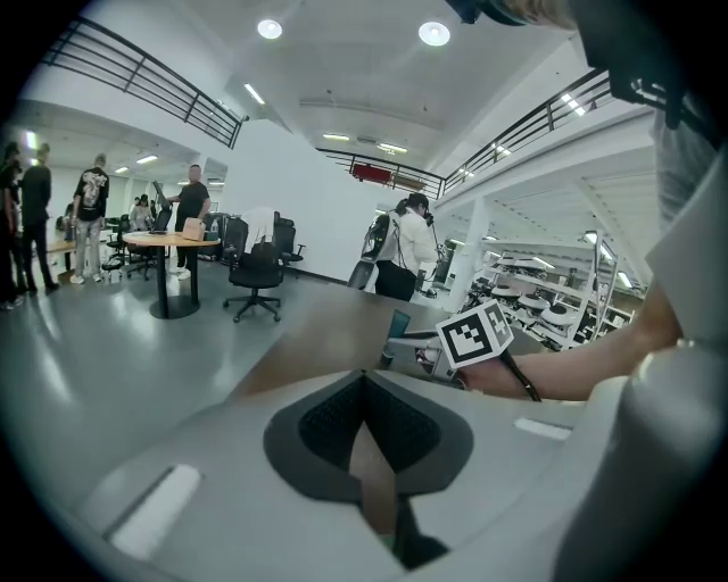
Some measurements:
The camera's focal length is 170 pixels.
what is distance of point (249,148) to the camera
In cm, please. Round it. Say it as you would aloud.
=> two hundred ninety centimetres
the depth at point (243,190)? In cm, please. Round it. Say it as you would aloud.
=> three hundred fifteen centimetres
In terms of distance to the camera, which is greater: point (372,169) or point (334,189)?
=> point (372,169)
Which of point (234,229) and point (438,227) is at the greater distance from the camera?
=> point (438,227)
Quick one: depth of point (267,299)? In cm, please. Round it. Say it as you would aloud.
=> one hundred eighty-nine centimetres
